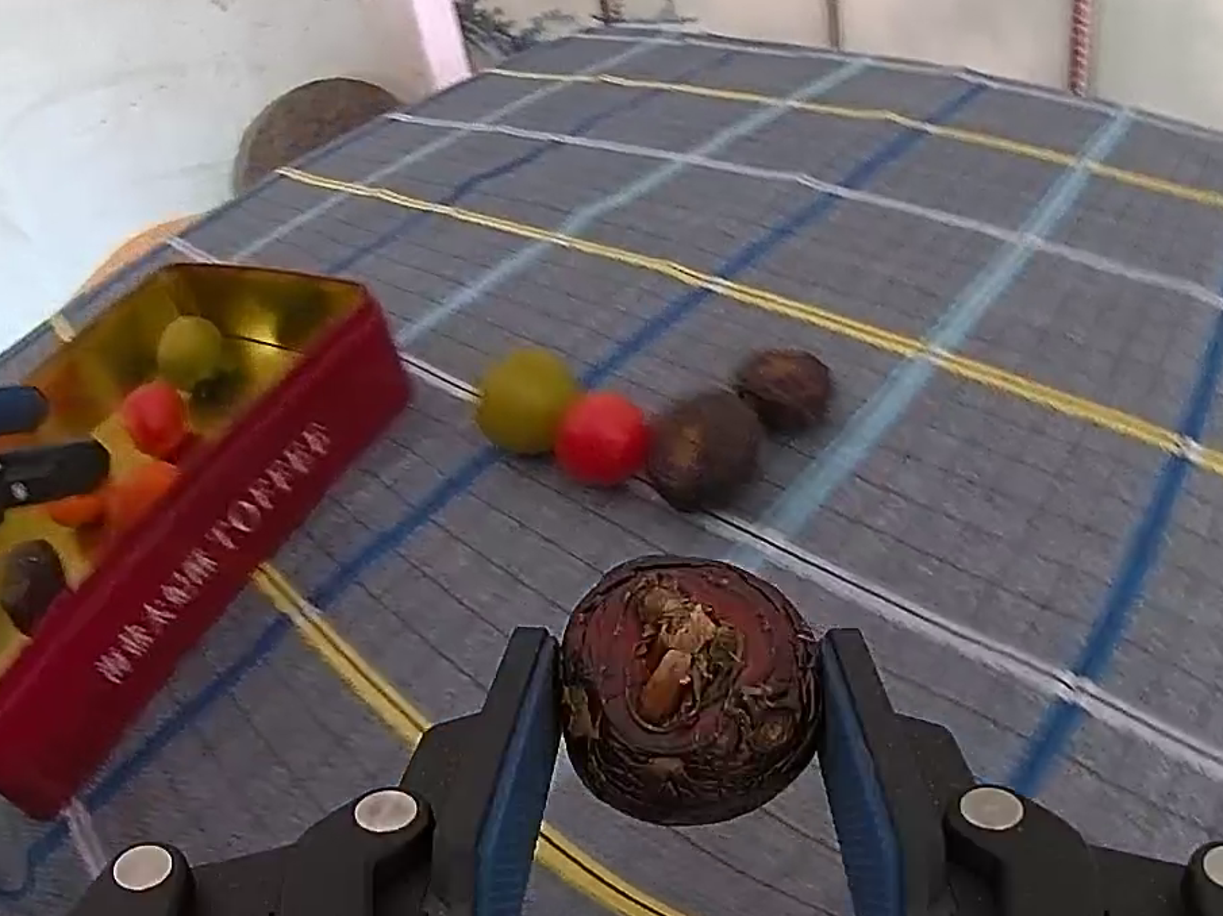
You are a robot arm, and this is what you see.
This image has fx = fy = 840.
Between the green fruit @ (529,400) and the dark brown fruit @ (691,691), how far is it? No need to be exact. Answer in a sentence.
They're about 7 in apart.
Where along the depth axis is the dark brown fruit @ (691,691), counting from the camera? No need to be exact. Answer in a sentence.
It's roughly 4 in from the lens.
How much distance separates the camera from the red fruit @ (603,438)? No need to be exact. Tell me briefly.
10 in, roughly.
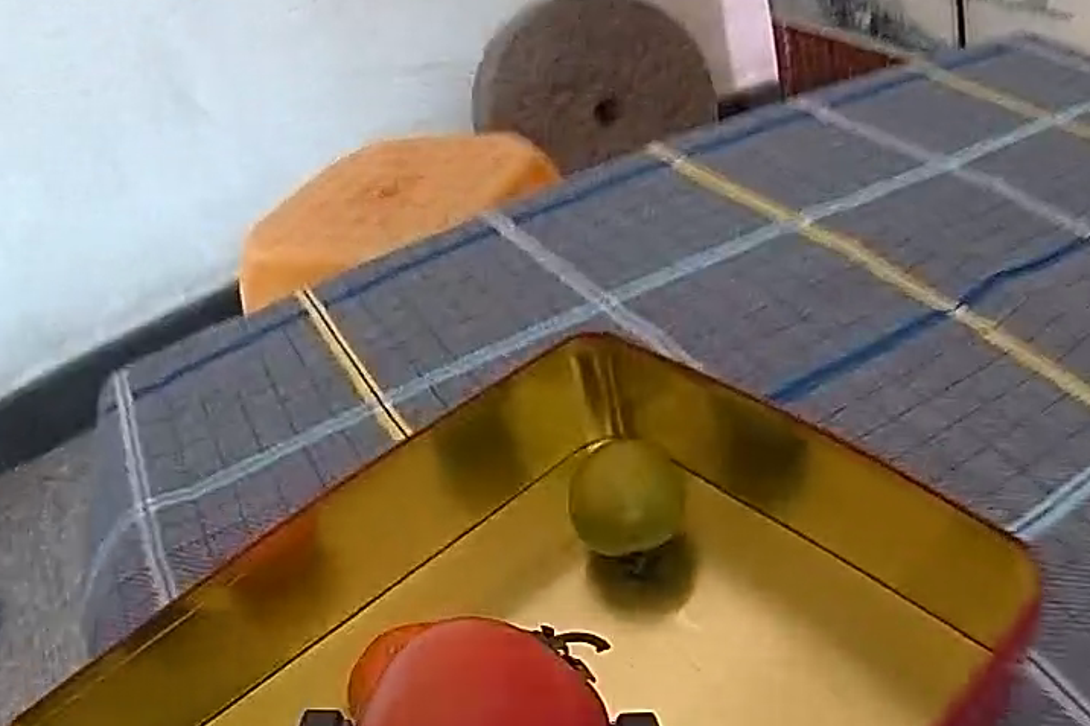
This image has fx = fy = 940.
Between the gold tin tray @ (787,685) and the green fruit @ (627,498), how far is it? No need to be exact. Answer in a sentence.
They're about 3 in apart.
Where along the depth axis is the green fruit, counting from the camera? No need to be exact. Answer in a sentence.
It's roughly 11 in from the lens.
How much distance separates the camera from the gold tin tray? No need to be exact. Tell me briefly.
10 in, roughly.
